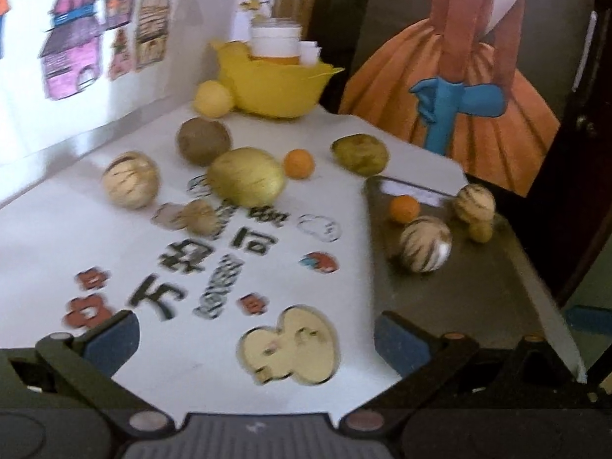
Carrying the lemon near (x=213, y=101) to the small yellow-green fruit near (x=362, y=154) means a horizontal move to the right in the frame.
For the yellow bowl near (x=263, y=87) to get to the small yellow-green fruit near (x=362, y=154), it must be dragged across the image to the right.
